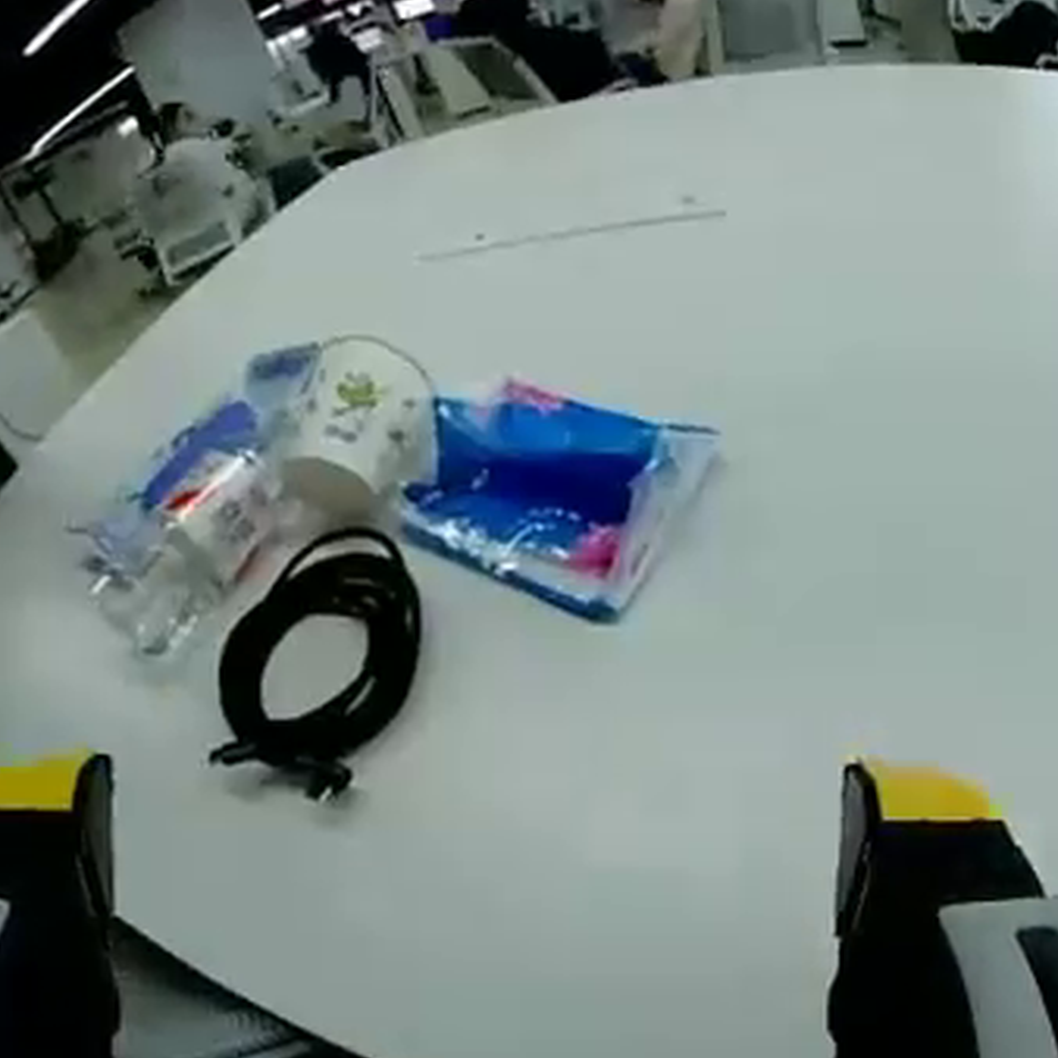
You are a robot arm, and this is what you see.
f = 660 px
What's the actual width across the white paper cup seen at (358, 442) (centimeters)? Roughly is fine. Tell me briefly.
Around 8 cm across.

